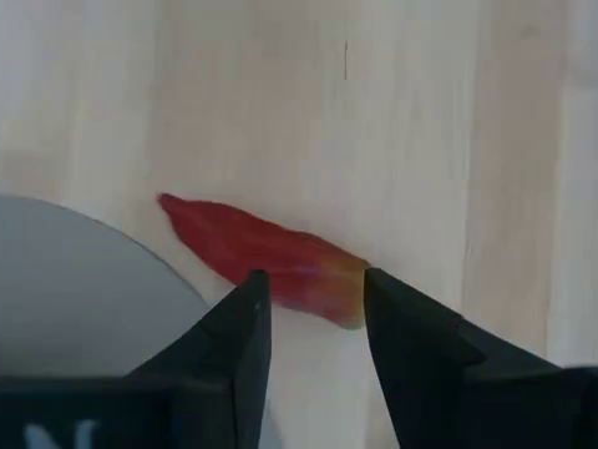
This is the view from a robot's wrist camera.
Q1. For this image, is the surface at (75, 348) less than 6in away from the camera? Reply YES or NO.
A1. NO

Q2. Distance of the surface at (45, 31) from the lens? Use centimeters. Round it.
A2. around 24cm

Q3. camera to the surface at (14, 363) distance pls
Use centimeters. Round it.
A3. around 23cm

